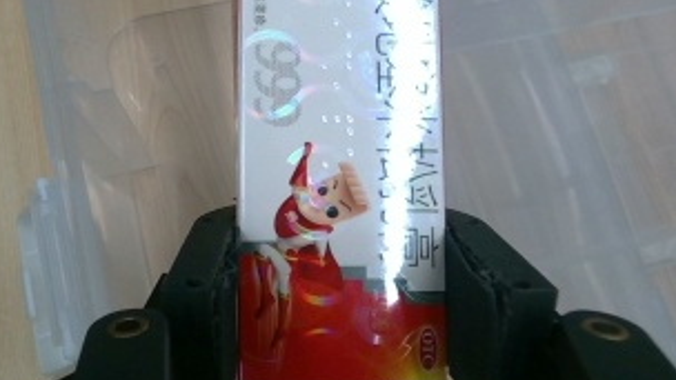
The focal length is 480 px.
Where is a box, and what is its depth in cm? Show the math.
Location: (341, 205)
Endpoints: (241, 168), (444, 166)
Size in the image = sqrt((444 - 241)^2 + (168 - 166)^2) = 203 px
Real size ≈ 4.0 cm
Depth = focal length * real size / size in the image = 480 * 4.0 / 203 = 9.5 cm
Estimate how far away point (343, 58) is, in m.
0.096
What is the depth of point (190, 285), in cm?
7.7
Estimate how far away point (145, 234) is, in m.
0.257
